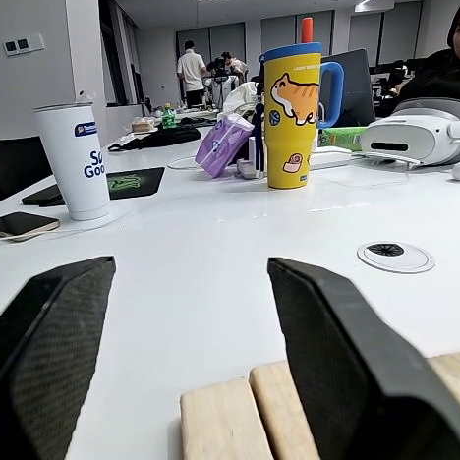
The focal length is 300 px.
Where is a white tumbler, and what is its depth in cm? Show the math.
Pixel: (66, 126)
Opposite edges: (51, 167), (101, 155)
Size in pixels = sqrt((101 - 51)**2 + (167 - 155)**2) = 51 px
Real size ~ 7.7 cm
Distance from the camera = focal length * real size / size in pixels = 300 * 7.7 / 51 = 45.3 cm
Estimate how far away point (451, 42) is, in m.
1.114
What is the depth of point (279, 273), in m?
0.090
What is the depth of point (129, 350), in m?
0.205
